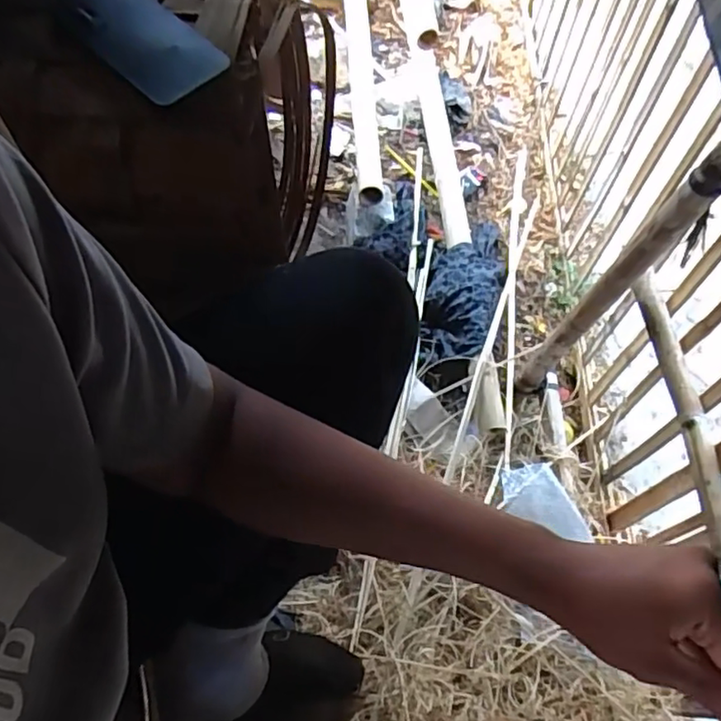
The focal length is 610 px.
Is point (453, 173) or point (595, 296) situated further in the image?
point (453, 173)

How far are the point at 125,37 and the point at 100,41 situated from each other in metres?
0.020

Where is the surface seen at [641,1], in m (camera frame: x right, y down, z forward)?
(0.555, -0.707, 1.264)

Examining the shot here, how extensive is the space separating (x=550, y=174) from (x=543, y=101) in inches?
10.48

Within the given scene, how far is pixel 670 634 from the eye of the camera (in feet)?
1.100

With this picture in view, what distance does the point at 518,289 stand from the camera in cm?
153.9

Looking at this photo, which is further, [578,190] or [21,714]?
[578,190]

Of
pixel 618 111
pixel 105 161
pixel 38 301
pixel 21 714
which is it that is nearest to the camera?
pixel 38 301

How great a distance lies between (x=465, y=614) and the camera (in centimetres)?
106.7

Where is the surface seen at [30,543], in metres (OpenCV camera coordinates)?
(-0.189, 0.105, 0.336)

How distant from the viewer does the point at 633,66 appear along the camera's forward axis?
4.610 feet

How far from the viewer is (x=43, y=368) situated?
0.271 metres

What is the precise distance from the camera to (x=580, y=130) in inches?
64.80

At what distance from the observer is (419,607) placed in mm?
1067

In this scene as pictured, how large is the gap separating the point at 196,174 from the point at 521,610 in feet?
2.952

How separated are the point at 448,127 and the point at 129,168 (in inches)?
53.25

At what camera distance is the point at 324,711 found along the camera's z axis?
0.657m

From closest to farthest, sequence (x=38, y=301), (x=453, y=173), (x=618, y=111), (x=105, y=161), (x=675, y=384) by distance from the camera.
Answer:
(x=38, y=301)
(x=105, y=161)
(x=675, y=384)
(x=618, y=111)
(x=453, y=173)

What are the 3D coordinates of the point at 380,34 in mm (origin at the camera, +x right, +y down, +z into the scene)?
(56, -941, 1828)

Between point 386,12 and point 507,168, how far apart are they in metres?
0.614

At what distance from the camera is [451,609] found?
1070mm

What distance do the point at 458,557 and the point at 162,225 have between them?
0.358 m

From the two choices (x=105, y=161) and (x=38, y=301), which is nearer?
(x=38, y=301)
